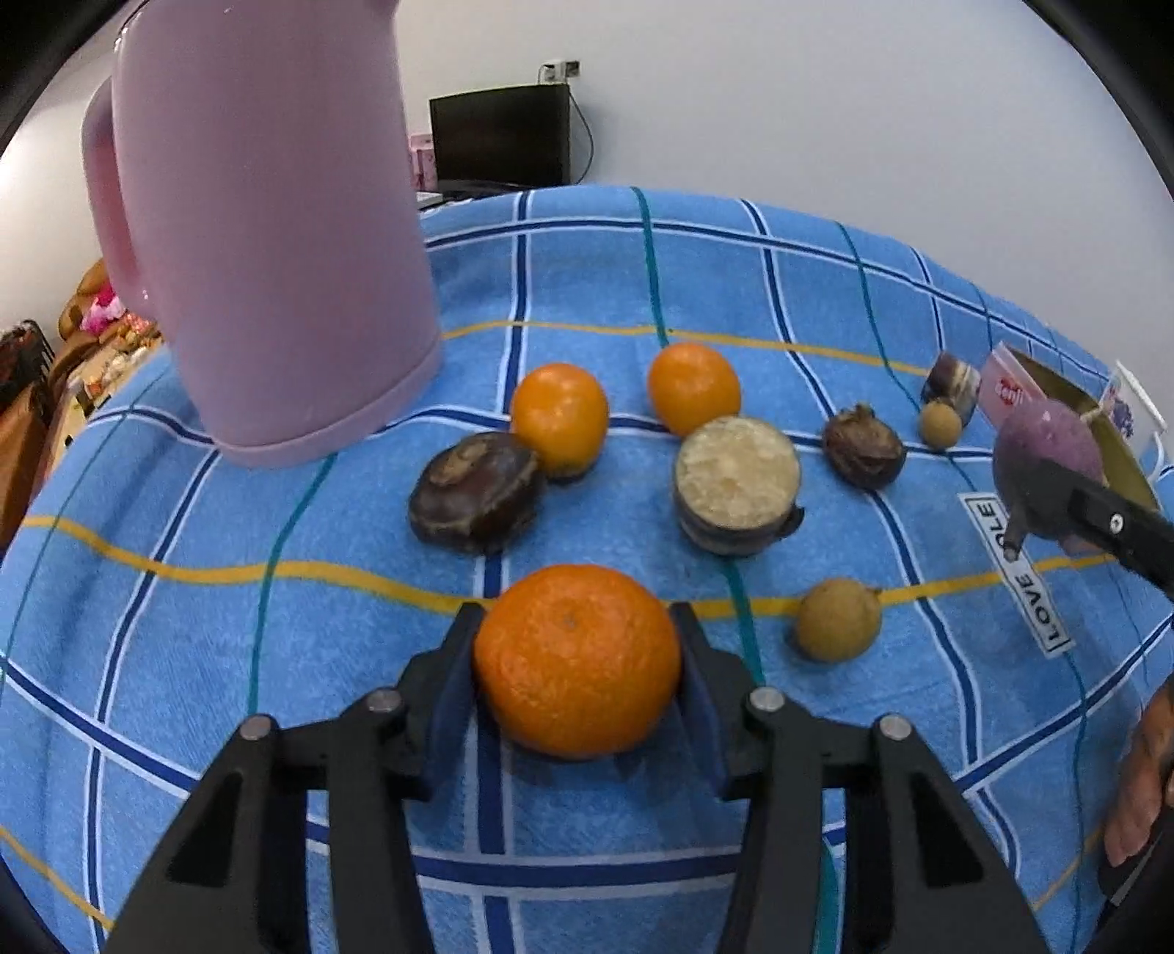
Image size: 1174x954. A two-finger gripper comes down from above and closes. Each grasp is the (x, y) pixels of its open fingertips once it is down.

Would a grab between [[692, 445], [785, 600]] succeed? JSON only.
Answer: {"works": true}

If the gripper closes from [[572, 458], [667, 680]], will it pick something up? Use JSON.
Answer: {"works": false, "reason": "misses"}

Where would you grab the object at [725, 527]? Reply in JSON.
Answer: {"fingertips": [[635, 482], [812, 562]]}

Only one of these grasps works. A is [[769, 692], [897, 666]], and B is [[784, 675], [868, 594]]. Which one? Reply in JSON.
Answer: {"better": "B", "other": "slips"}

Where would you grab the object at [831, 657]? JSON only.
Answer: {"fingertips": [[759, 633], [886, 622]]}

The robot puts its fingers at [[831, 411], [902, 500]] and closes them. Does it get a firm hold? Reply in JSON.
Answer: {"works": true}

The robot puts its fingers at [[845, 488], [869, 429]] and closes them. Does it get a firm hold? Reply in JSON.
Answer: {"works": true}

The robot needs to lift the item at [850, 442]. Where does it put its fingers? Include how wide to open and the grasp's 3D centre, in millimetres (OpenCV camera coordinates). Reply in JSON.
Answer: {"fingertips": [[773, 413], [936, 492]], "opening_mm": 87, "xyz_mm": [125, -21, 167]}

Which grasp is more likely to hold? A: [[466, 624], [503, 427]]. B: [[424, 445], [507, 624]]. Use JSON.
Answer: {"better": "B", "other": "blocked"}

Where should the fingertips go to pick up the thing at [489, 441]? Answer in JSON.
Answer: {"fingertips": [[435, 437], [558, 606]]}

